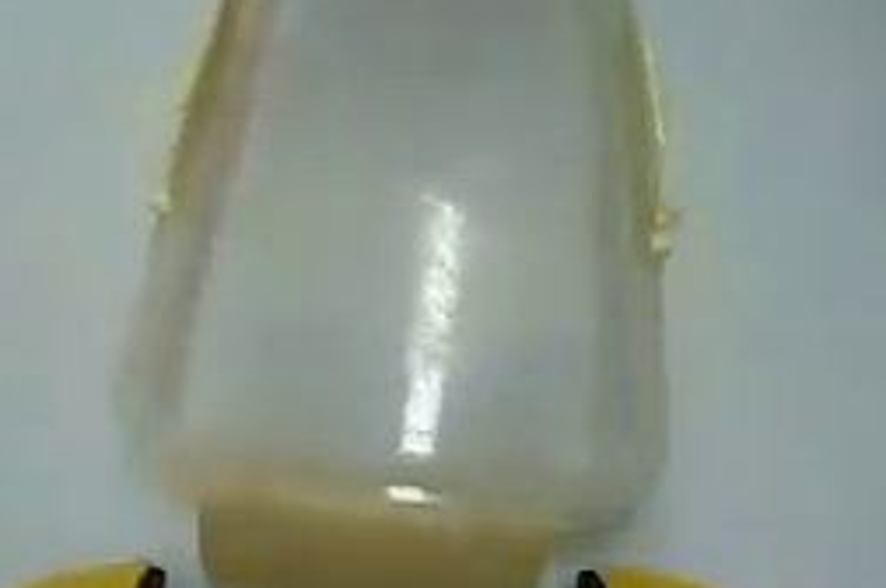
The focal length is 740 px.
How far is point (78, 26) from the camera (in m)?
0.207
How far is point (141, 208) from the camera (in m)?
0.172
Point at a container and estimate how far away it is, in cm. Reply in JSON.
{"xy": [397, 379], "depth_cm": 14.9}
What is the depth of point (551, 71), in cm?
19.0
